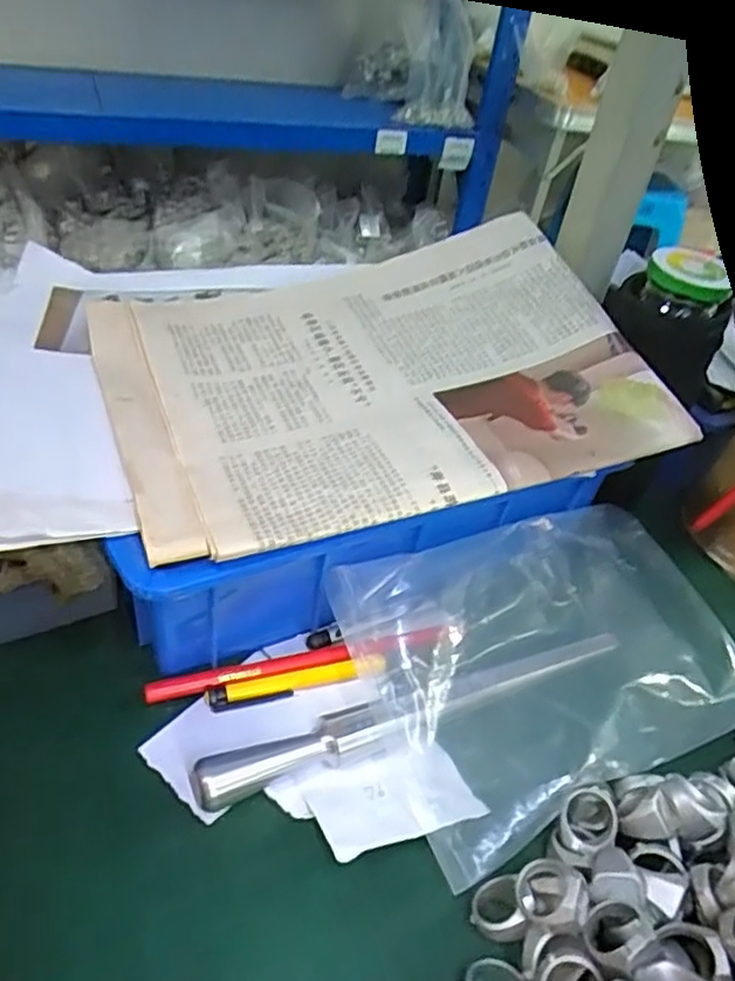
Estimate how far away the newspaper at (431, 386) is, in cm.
36.8
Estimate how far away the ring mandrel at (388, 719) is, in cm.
33.4
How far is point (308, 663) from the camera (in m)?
0.348
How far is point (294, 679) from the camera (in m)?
0.341
